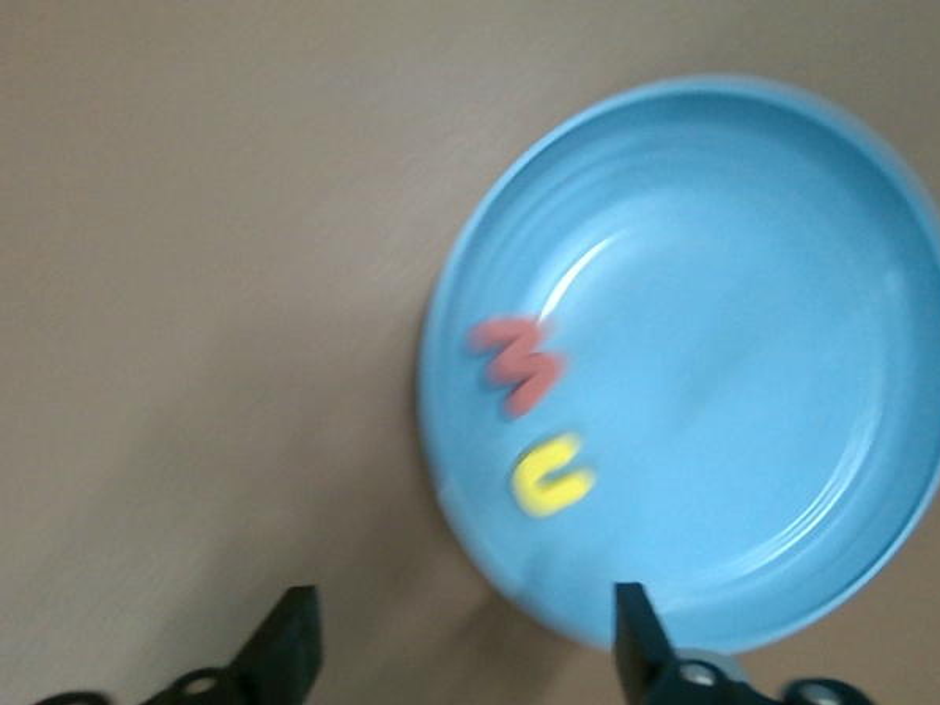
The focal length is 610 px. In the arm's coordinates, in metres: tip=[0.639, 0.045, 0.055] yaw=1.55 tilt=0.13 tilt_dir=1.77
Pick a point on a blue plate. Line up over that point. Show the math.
Blue plate: pixel (732, 268)
Going straight down, the gripper lands at: (455, 529)
Gap right in the picture ≈ 0.105 m
Gap up in the picture ≈ 0.094 m
Picture right, in the arm's axes = (cos(yaw), sin(yaw)) = (cos(1.55), sin(1.55)) = (0.021, 1.000)
Picture up, in the arm's axes = (-sin(yaw), cos(yaw)) = (-1.000, 0.021)
Move = gap right × picture right + gap up × picture up = 0.105 × (0.021, 1.000) + 0.094 × (-1.000, 0.021) = (-0.092, 0.107) m
Goal = tip + move = (0.639, 0.045) + (-0.092, 0.107) = (0.547, 0.152) m
Length of the move = √((-0.092)² + 0.107²) = 0.141 m
Lined up before moving (within 0.02 m)? 0.141 ≥ 0.02, so no
